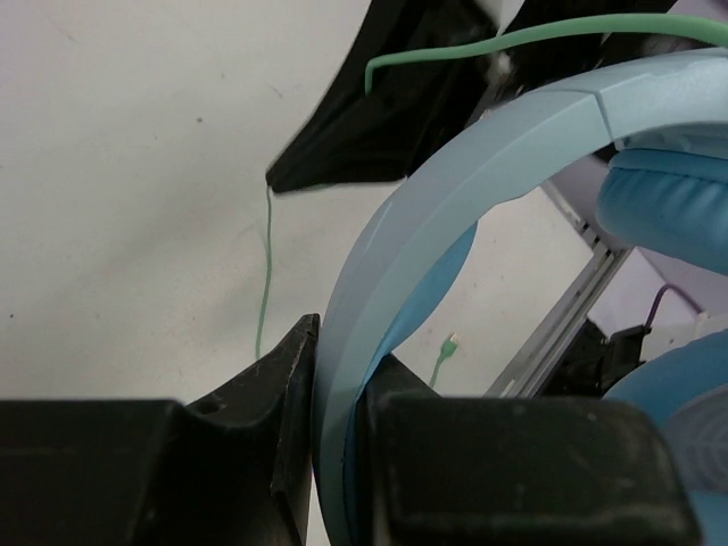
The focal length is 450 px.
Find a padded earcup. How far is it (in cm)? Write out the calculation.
Position in the image: (663, 199)
Edges: (660, 252), (677, 151)
Size in the image = √((677 − 660)² + (252 − 151)²) = 102 px
Real size ≈ 2.4 cm
Depth = focal length × real size / size in the image = 450 × 2.4 / 102 = 10.6 cm
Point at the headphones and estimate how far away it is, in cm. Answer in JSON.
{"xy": [661, 107], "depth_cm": 7.7}
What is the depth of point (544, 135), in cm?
7.8
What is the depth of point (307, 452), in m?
0.11
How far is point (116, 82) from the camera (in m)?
0.50
